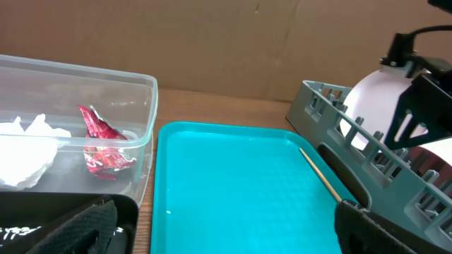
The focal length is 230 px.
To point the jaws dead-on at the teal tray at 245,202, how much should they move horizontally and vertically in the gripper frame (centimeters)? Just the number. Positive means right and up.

2.7, -16.3

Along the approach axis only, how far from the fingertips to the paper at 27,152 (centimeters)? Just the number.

10.7

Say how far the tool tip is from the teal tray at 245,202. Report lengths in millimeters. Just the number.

239

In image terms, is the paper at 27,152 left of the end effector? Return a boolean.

True

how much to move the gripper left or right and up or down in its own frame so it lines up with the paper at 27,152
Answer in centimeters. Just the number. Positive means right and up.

-18.3, -4.0

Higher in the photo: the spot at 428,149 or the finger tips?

The spot at 428,149

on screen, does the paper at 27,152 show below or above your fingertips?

Above

